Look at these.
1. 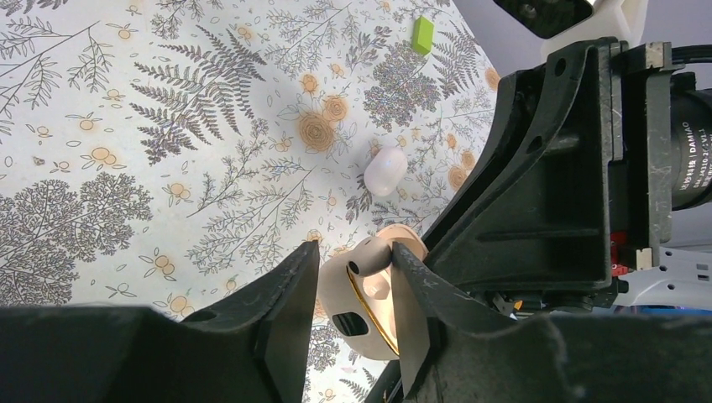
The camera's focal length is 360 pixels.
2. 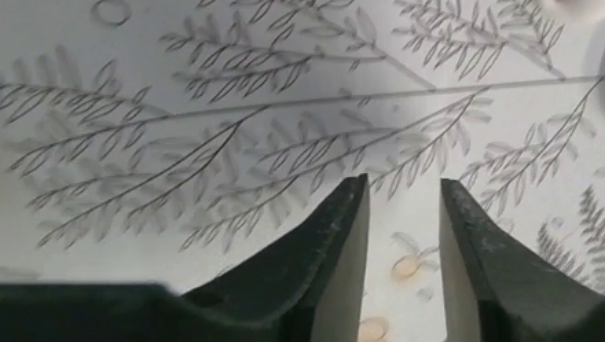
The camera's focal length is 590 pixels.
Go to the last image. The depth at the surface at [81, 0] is 124 mm.
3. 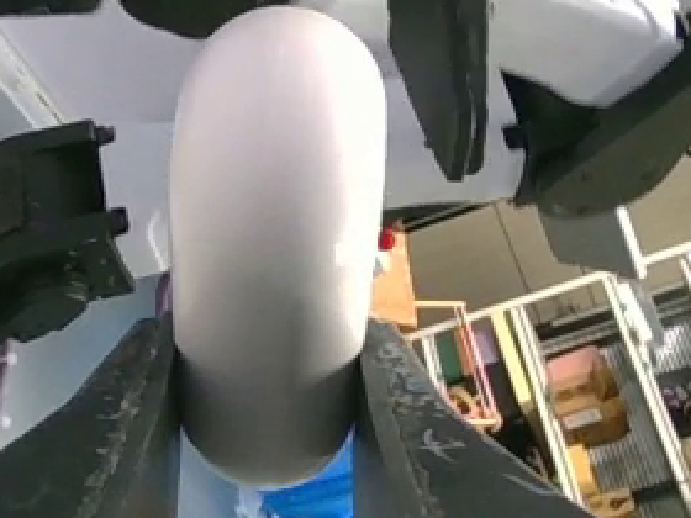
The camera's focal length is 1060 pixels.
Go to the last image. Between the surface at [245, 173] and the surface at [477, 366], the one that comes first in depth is the surface at [245, 173].
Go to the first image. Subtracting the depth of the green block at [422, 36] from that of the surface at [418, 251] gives -337 mm.
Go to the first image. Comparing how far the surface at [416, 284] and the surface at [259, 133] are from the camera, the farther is the surface at [259, 133].
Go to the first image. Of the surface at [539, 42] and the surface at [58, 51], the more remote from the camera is the surface at [539, 42].
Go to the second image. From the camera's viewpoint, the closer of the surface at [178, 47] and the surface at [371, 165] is the surface at [178, 47].
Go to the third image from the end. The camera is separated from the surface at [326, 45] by 421 mm.
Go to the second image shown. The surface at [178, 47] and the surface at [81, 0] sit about 20 mm from each other.
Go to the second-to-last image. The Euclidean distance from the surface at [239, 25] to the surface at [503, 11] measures 69 mm.
